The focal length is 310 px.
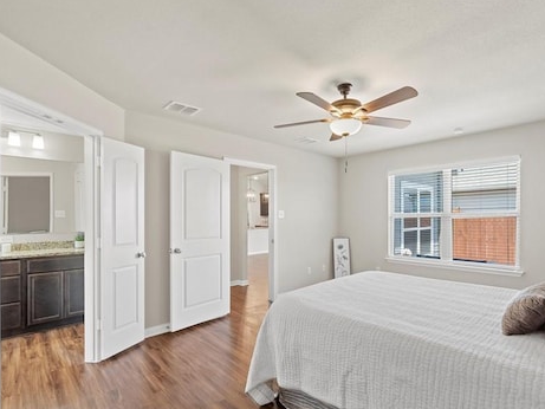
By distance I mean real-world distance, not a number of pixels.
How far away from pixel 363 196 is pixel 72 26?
184 inches

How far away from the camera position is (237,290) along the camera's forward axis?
5634 mm

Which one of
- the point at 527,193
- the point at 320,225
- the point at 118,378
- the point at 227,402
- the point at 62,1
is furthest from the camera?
the point at 320,225

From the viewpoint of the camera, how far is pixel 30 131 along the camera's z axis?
4280 mm

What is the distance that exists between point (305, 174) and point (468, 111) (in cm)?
266

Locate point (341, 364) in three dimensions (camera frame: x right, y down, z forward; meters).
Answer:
(0.40, 0.92, 1.69)

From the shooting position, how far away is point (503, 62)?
87.3 inches

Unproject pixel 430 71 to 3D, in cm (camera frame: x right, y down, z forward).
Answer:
(127, -106, 240)

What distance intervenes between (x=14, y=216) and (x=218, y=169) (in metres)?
2.73

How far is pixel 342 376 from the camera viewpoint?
1.67 meters

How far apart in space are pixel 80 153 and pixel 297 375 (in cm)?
432

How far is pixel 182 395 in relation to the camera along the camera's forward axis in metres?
2.27

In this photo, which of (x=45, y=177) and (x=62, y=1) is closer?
(x=62, y=1)

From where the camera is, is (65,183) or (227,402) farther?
(65,183)

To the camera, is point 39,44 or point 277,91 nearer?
point 39,44

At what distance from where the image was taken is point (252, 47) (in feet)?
7.08

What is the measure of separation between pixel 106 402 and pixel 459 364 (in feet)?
7.63

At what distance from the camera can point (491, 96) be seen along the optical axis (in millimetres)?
2859

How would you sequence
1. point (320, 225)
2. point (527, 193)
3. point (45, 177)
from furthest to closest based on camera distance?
point (320, 225)
point (45, 177)
point (527, 193)

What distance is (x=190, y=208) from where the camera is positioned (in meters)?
3.84

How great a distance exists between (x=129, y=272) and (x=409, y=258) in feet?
13.4

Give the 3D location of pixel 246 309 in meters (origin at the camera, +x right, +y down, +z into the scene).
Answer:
(-0.36, 1.55, 4.48)

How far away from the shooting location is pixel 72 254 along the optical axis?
12.9ft
